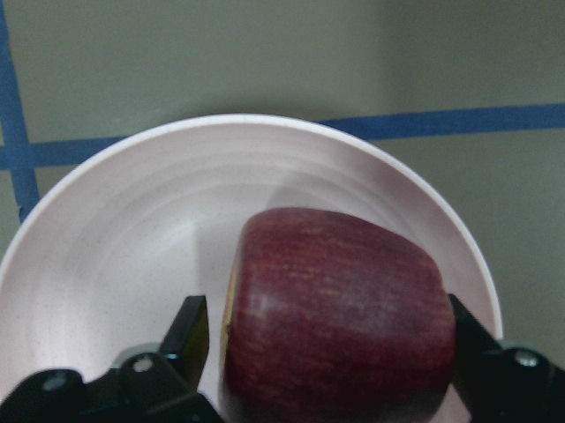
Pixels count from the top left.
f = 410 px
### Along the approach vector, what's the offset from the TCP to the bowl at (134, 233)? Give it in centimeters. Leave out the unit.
1.2

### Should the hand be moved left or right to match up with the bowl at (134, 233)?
left

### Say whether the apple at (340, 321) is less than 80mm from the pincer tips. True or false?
true

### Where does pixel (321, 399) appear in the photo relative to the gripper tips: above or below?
below

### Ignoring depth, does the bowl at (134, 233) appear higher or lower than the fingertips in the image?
higher

